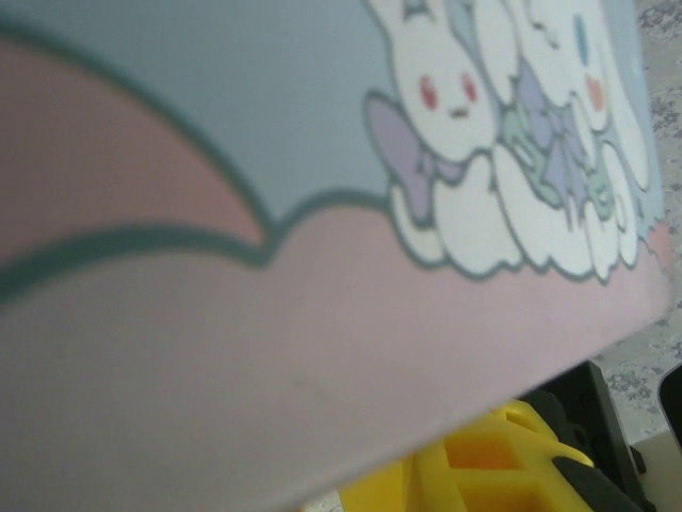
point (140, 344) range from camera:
4 cm
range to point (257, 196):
4 cm
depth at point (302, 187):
5 cm
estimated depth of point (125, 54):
4 cm
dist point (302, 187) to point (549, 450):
6 cm
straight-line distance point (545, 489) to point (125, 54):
7 cm
